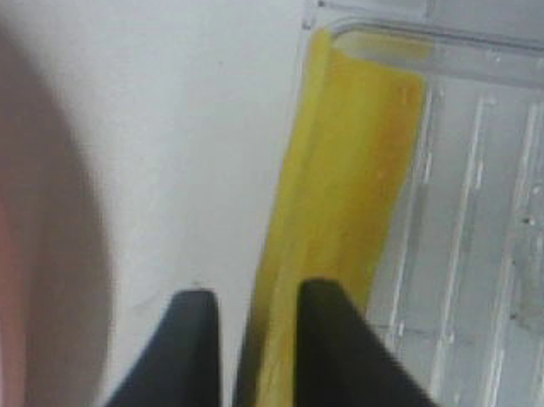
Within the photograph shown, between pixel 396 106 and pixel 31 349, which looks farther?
pixel 31 349

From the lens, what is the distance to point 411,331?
7.57 inches

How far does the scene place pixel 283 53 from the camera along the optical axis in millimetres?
187

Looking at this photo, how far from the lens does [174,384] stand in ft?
0.30

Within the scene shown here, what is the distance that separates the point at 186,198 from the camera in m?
0.19

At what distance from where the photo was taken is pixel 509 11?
17.9 cm

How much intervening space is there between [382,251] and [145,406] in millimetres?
109

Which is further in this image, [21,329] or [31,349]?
[31,349]

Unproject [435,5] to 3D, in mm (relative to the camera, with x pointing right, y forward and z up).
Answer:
(35, 180, 42)

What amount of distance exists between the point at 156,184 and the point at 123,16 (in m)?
0.04

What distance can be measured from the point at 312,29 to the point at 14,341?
0.298 feet

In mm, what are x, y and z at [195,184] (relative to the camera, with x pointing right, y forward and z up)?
(-17, 193, 4)

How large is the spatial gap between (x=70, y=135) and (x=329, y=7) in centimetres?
6.6

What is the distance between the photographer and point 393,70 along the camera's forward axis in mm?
177

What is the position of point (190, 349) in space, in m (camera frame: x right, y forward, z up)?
(-0.009, 0.099, -0.017)

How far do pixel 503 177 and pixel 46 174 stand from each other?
10.2 centimetres

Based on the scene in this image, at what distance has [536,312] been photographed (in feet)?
0.62

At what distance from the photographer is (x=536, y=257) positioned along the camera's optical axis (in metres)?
0.19

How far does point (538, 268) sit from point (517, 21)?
53 millimetres

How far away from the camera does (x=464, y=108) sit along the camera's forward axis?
0.18 metres

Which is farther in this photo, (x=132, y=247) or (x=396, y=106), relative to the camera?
(x=132, y=247)
